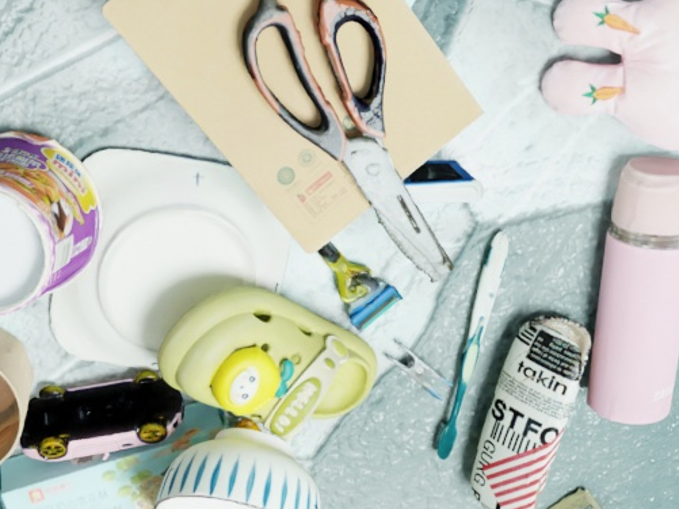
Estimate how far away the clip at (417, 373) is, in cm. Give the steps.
Edges: (387, 346), (449, 394)
Actual size across the line of sight: about 6.0 cm
Size in the image = sqrt((449 - 387)^2 + (394 - 346)^2) = 78 px
Focal length: about 1240 px
Depth = focal length * actual size / size in the image = 1240 * 6.0 / 78 = 95.4 cm
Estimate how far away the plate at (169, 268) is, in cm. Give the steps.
Edges: (62, 286), (277, 286)
Actual size across the line of sight: about 15.2 cm
Size in the image = 277 - 62 = 215 px
Depth = focal length * actual size / size in the image = 1240 * 15.2 / 215 = 87.7 cm
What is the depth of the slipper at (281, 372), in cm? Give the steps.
Edges: (183, 315), (359, 404)
Actual size across the line of sight: about 14.0 cm
Size in the image = sqrt((359 - 183)^2 + (404 - 315)^2) = 197 px
Depth = focal length * actual size / size in the image = 1240 * 14.0 / 197 = 88.1 cm
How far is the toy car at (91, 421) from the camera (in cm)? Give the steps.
Edges: (22, 429), (184, 405)
Actual size across the line of sight: about 11.8 cm
Size in the image = sqrt((184 - 22)^2 + (429 - 405)^2) = 164 px
Depth = focal length * actual size / size in the image = 1240 * 11.8 / 164 = 89.2 cm
